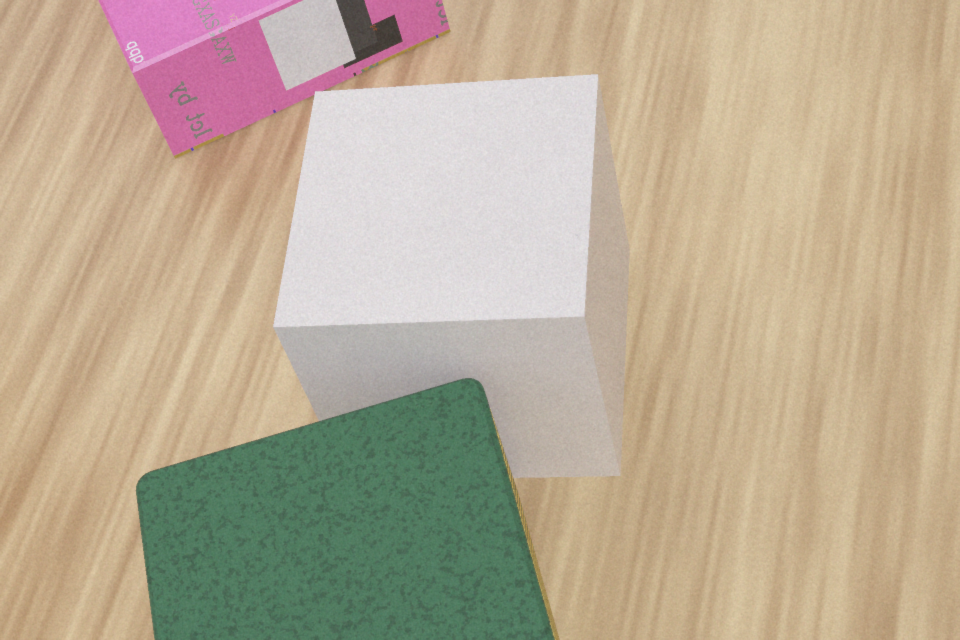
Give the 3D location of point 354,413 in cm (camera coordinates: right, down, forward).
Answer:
(-2.1, 1.6, 29.3)

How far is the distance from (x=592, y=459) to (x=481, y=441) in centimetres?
3.9

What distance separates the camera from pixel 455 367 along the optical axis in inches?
11.63

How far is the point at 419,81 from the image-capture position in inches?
15.29

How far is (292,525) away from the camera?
0.926 feet

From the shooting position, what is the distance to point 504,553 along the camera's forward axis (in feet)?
0.894

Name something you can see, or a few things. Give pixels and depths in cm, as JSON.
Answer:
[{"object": "cube", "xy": [465, 261], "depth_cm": 29.0}]

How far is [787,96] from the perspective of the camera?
14.44 inches

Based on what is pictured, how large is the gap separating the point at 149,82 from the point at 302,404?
0.261ft

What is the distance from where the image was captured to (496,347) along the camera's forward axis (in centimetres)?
28.9

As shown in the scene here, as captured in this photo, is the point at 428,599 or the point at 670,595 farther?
the point at 670,595

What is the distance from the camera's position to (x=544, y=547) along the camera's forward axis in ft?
1.038

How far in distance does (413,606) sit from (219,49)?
150 millimetres

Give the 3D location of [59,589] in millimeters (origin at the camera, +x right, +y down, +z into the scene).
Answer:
(-80, 51, 330)

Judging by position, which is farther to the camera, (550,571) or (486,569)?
(550,571)

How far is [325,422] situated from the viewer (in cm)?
29.3

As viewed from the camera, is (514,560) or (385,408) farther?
(385,408)

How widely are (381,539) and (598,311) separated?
0.055 m
